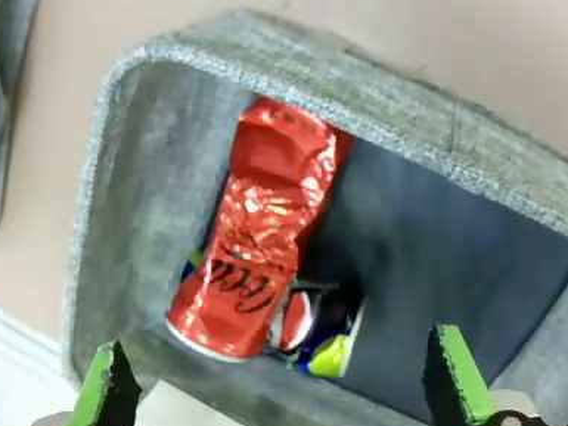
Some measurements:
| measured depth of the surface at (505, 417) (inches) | 4 |
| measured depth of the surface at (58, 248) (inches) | 14 |
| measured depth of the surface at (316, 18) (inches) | 11 |
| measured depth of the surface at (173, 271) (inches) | 13 |
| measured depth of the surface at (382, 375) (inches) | 13 |
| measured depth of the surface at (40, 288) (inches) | 15 |
